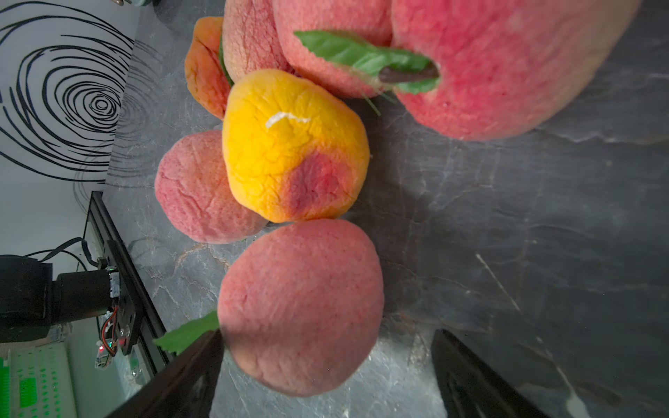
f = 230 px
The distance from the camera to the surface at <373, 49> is 8 cm.
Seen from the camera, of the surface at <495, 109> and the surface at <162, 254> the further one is the surface at <162, 254>.
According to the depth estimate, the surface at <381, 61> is 8 cm from the camera.
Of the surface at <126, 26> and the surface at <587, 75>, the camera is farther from the surface at <126, 26>.
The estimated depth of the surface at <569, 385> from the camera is 8 cm.
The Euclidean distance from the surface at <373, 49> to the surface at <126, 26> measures 68 cm.
